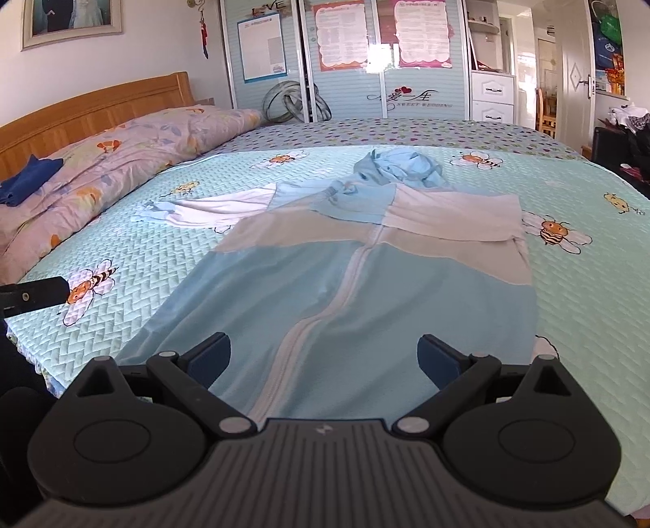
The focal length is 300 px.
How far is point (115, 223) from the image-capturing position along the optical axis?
26.27 inches

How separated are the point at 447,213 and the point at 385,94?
2.19 meters

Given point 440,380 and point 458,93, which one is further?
point 458,93

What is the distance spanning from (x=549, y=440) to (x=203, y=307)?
1.133 feet

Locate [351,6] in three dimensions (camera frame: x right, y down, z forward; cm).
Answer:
(20.0, -210.6, 178.4)

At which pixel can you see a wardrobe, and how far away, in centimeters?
(349, 61), 208.9 centimeters

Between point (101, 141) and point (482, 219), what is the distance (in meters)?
1.30

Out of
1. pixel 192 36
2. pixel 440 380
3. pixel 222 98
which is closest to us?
pixel 440 380

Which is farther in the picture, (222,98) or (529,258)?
(222,98)

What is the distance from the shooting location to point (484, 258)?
34.8 centimetres

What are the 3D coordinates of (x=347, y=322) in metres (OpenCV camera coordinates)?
(0.020, 0.055, 0.290)

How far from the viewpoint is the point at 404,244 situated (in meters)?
0.40

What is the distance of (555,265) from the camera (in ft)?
1.07

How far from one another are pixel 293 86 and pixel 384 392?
269.7 centimetres

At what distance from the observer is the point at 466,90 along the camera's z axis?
1956 millimetres

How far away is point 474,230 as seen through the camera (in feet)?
1.34

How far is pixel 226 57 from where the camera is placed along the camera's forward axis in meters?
2.20

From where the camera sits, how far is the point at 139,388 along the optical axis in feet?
0.25
